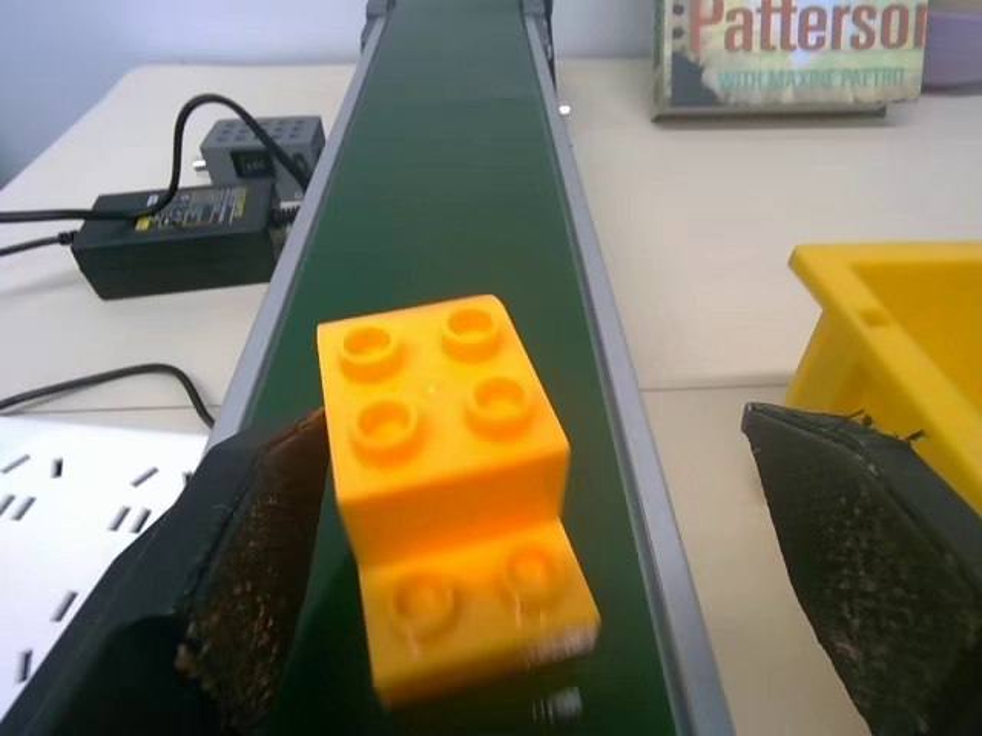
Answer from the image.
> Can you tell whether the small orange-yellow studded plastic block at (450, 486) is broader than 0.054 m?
no
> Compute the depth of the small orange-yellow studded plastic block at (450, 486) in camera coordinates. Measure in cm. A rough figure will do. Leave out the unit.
8
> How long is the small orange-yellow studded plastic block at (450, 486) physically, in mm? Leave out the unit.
59
